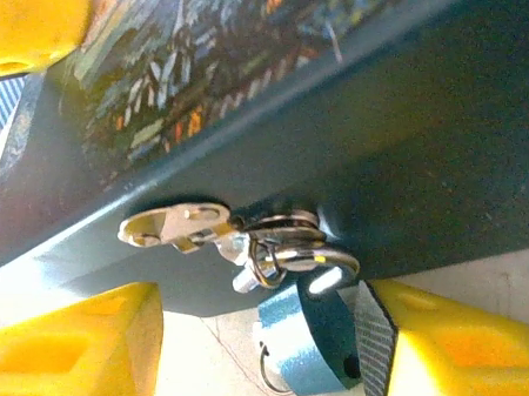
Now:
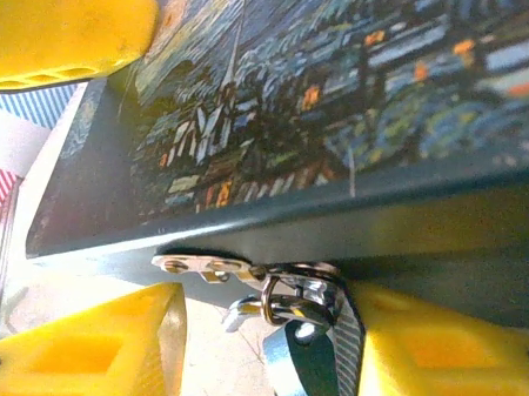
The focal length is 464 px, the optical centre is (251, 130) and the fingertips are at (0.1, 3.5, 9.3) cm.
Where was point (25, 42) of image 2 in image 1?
out of view
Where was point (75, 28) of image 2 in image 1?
[2, 21]
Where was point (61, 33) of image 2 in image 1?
out of view
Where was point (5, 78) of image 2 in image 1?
out of view
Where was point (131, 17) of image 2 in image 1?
[62, 6]
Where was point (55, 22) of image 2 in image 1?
out of view
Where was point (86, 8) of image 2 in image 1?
out of view
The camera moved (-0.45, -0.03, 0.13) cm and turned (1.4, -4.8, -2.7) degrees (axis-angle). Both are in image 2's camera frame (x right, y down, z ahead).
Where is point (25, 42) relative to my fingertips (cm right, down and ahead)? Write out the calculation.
Match in image 1: out of view, so can't triangulate
Estimated depth ≈ 12.7 cm
Right of the camera = (x - centre x) * depth / focal length = (25 - 251) * 12.7 / 464 = -6.2 cm
Down from the camera = (y - centre y) * depth / focal length = (42 - 130) * 12.7 / 464 = -2.4 cm
Offset = (right, down, depth) - fingertips = (-6.2, -2.4, 12.7) - (0.1, 3.5, 9.3) = (-6.3, -5.9, 3.4) cm
Between the fingers? no
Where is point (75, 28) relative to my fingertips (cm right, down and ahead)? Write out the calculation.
Match in image 1: (2, 21)
Lens distortion: too large to triangulate
Estimated depth ≈ 12.5 cm
Right of the camera = (x - centre x) * depth / focal length = (75 - 251) * 12.5 / 464 = -4.7 cm
Down from the camera = (y - centre y) * depth / focal length = (28 - 130) * 12.5 / 464 = -2.7 cm
Offset = (right, down, depth) - fingertips = (-4.7, -2.7, 12.5) - (0.1, 3.5, 9.3) = (-4.8, -6.2, 3.2) cm
Between the fingers? no
